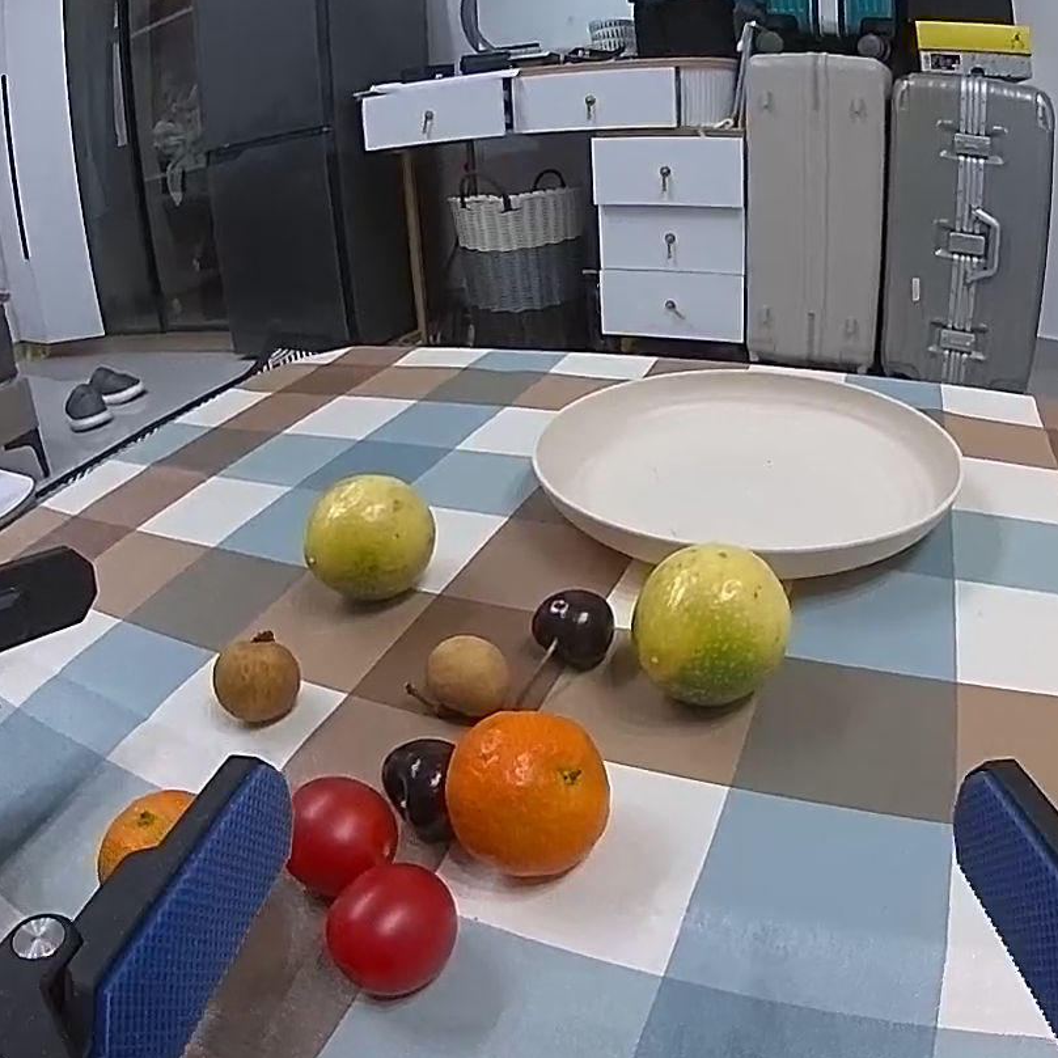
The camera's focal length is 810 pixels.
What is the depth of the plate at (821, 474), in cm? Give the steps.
Physical size ≈ 19.6 cm
Edges: (539, 443), (956, 497)
Apparent size = √((956 - 539)² + (497 - 443)²) = 420 px
Distance from the camera = focal length × physical size / apparent size = 810 × 19.6 / 420 = 37.8 cm
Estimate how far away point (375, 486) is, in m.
0.291
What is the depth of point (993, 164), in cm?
135.2
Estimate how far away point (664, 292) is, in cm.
178.6
